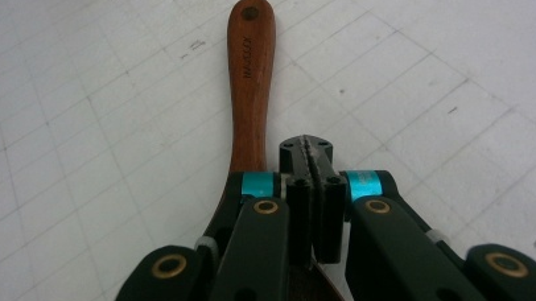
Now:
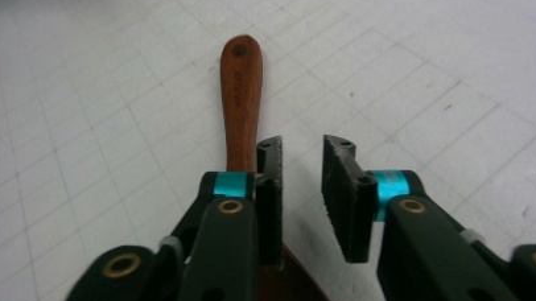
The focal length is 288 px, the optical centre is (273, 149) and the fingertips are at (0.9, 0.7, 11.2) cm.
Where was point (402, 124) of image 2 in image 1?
[398, 129]
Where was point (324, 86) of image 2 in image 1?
[310, 80]
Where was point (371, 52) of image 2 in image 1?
[367, 40]
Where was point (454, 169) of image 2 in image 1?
[456, 186]
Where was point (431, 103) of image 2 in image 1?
[433, 105]
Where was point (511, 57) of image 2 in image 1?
[529, 51]
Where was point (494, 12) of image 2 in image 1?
out of view
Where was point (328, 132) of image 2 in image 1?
[309, 134]
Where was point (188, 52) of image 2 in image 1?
[158, 35]
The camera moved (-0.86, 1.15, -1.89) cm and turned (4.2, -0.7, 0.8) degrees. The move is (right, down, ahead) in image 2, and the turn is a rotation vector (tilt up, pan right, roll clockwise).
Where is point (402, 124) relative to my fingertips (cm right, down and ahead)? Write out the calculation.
Match in image 1: (398, 129)
Lens distortion: small
With the camera's turn undone = (398, 129) rotated by (-4.2, 0.7, -0.8) degrees = (402, 148)
Disparity in y = 148 - 124 = 24 px
Pixels from centre = 148 - 149 = -1 px
Depth = (focal length * move down - pixels from centre * move ahead) / disparity = (288 * 1.15 - (-1) * (-1.89)) / 24 = (331.2 - 1.89) / 24 = 329.31 / 24 = 13.7 cm
Right of the camera = (x - centre x) * depth / focal length = (402 - 273) * 13.7 / 288 = 6.1 cm
Down from the camera = (y - centre y) * depth / focal length = (124 - 149) * 13.7 / 288 = -1.2 cm
From the fingertips = (right, down, depth) - fingertips = (6.1, -1.2, 13.7) - (0.9, 0.7, 11.2) = (5.2, -1.9, 2.5) cm
Would closing now pinch that exact spot? no
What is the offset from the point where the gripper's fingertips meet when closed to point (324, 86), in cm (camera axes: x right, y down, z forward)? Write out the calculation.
Match in image 1: (310, 80)
Lens distortion: small
With the camera's turn undone = (310, 80) rotated by (-4.2, 0.7, -0.8) degrees = (312, 101)
Disparity in y = 101 - 86 = 15 px
Pixels from centre = 101 - 149 = -48 px
Depth = (focal length * move down - pixels from centre * move ahead) / disparity = (288 * 1.15 - (-48) * (-1.89)) / 15 = (331.2 - 90.72) / 15 = 240.48 / 15 = 16.0 cm
Right of the camera = (x - centre x) * depth / focal length = (324 - 273) * 16.0 / 288 = 2.8 cm
Down from the camera = (y - centre y) * depth / focal length = (86 - 149) * 16.0 / 288 = -3.5 cm
From the fingertips = (right, down, depth) - fingertips = (2.8, -3.5, 16.0) - (0.9, 0.7, 11.2) = (1.9, -4.2, 4.8) cm
Would closing now pinch that exact spot? no
